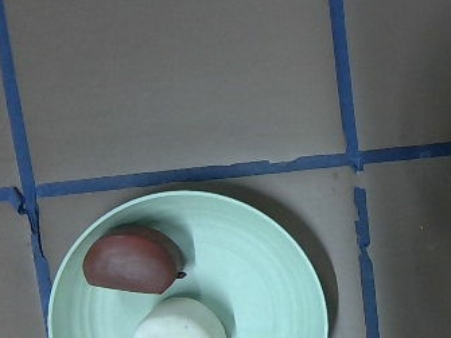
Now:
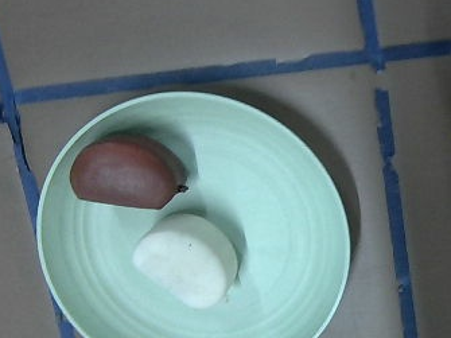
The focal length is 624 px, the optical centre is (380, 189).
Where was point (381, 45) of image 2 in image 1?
[360, 149]
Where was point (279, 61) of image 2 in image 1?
[271, 162]
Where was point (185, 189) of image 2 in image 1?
[183, 275]
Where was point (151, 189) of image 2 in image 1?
[154, 276]
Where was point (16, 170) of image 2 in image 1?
[32, 257]
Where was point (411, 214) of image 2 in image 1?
[384, 298]
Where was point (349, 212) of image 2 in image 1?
[328, 296]
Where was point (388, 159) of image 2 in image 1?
[364, 249]
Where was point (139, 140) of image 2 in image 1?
[145, 232]
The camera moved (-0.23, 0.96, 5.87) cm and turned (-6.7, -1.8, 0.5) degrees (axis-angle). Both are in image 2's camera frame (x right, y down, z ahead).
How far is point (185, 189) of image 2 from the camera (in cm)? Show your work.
In image 1: (183, 275)
Lens distortion: small
Corrected for the turn = (183, 275) rotated by (6.7, 1.8, -0.5) degrees = (207, 203)
Parallax in x = 207 - 185 = 22 px
Pixels from centre = 207 - 380 = -173 px
Depth = (focal length * move right - pixels from centre * move ahead) / parallax = (624 * (-0.23) - (-173) * 5.87) / 22 = (-143.52 - (-1015.51)) / 22 = 871.99 / 22 = 39.6 cm
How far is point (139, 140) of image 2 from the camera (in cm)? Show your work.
In image 1: (145, 232)
Lens distortion: small
Corrected for the turn = (145, 232) rotated by (6.7, 1.8, -0.5) degrees = (168, 161)
Parallax in x = 168 - 139 = 29 px
Pixels from centre = 168 - 380 = -212 px
Depth = (focal length * move right - pixels from centre * move ahead) / parallax = (624 * (-0.23) - (-212) * 5.87) / 29 = (-143.52 - (-1244.44)) / 29 = 1100.92 / 29 = 38.0 cm
